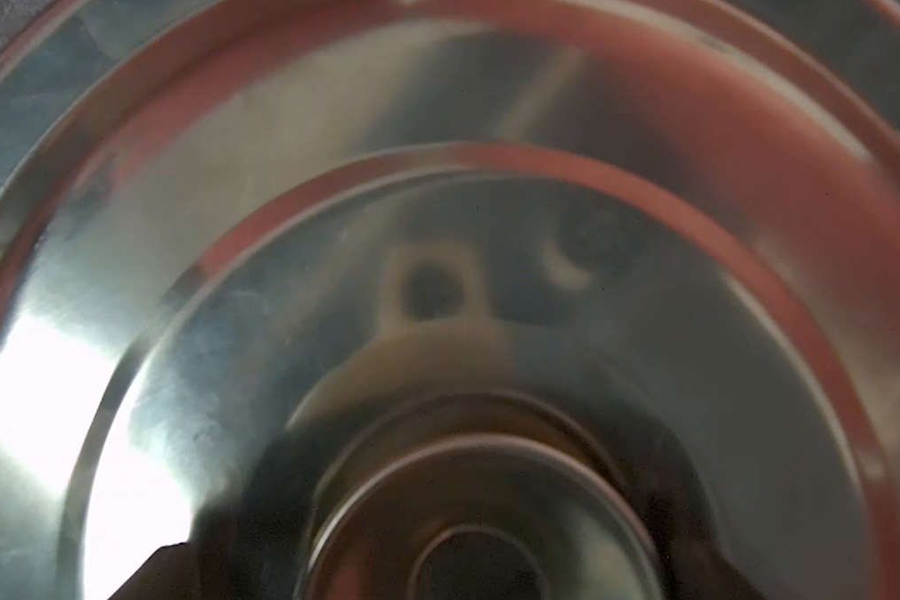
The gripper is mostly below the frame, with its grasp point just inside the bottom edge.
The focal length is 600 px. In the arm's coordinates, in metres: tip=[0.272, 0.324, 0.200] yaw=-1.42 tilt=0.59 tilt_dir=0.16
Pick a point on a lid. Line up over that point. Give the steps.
Lid: pixel (162, 340)
Going straight down, the gripper lands at: (426, 579)
Gap right in the picture ~ -0.050 m
Gap up in the picture ~ 0.035 m
Picture right, in the arm's axes = (cos(yaw), sin(yaw)) = (cos(-1.42), sin(-1.42)) = (0.150, -0.989)
Picture up, in the arm's axes = (-sin(yaw), cos(yaw)) = (0.989, 0.150)
Move = gap right * picture right + gap up * picture up = -0.050 * (0.150, -0.989) + 0.035 * (0.989, 0.150) = (0.027, 0.055) m
Goal = tip + move = (0.272, 0.324) + (0.027, 0.055) = (0.299, 0.379) m
Distance to move = sqrt(0.027**2 + 0.055**2) = 0.061 m
Lined up before the move (within 0.02 m)? 0.061 >= 0.02, so no
